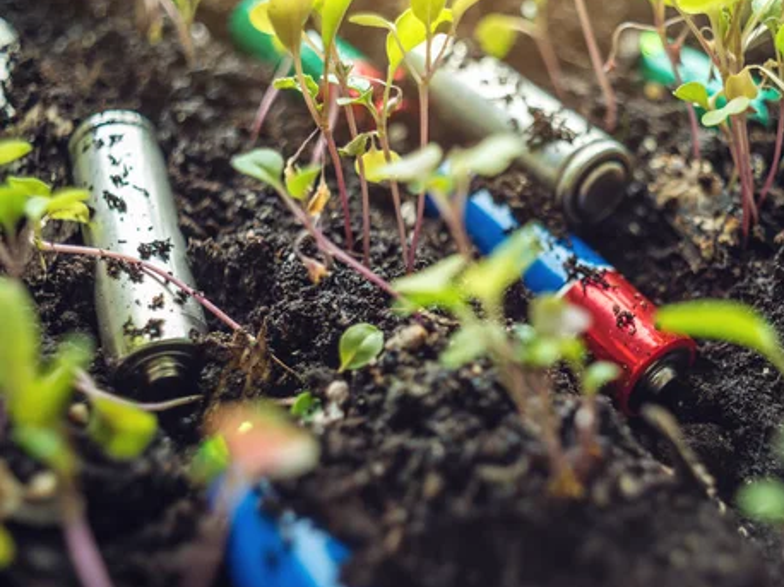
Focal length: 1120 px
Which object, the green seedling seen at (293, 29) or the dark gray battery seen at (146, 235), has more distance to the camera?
the dark gray battery
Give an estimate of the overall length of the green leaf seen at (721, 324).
approx. 1.5 cm
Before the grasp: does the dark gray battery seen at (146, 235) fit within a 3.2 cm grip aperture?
yes
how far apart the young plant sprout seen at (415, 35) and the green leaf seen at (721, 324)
approx. 7.3 cm
